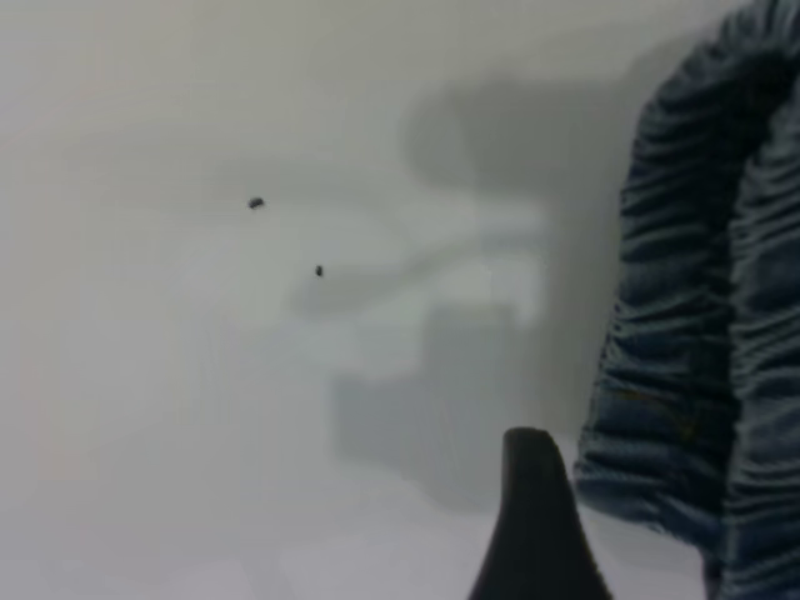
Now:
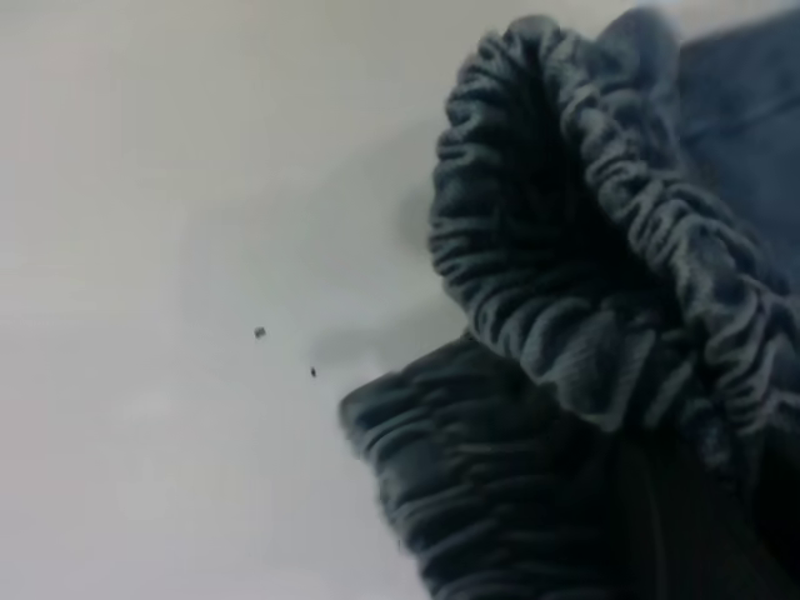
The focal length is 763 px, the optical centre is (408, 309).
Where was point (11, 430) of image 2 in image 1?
out of view
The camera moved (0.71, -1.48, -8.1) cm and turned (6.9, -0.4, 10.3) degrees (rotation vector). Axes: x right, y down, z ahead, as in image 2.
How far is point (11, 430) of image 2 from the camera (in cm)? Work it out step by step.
In image 1: out of view, so can't triangulate
Depth ~ 29.0 cm
